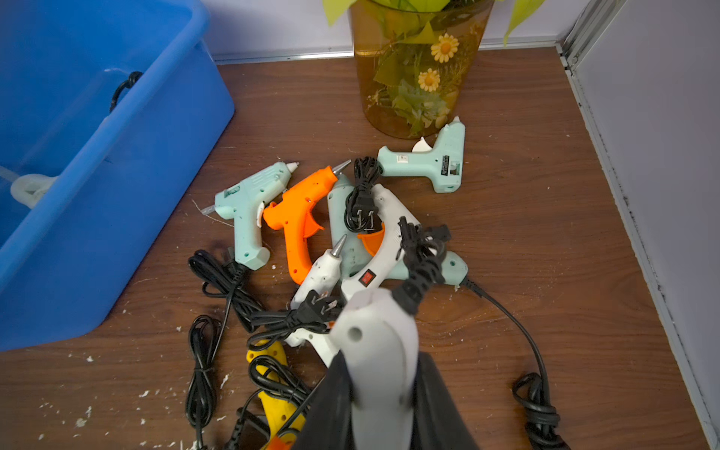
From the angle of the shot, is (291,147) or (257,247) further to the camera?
(291,147)

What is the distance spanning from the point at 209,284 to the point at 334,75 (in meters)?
0.361

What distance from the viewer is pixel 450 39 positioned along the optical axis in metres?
0.242

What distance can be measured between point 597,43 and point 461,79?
1.057ft

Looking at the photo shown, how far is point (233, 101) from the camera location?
0.419 meters

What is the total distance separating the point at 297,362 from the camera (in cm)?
27.9

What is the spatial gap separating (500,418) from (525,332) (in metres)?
0.086

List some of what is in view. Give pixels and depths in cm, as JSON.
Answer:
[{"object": "white hot melt glue gun", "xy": [374, 342], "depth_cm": 7.9}]

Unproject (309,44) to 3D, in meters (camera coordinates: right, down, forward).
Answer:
(-0.105, -0.286, 0.424)

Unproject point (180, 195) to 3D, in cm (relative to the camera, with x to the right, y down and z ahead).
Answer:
(-26.4, -3.9, 34.5)

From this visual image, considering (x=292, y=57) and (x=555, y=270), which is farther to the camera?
(x=292, y=57)

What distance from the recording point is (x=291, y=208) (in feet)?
1.017

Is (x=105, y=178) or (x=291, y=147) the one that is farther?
(x=291, y=147)

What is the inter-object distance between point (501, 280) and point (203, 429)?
36.1 cm

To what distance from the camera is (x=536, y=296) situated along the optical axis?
30.1cm

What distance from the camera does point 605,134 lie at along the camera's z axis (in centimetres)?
39.2

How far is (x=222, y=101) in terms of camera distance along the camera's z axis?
359mm

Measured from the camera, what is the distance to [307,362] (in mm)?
279
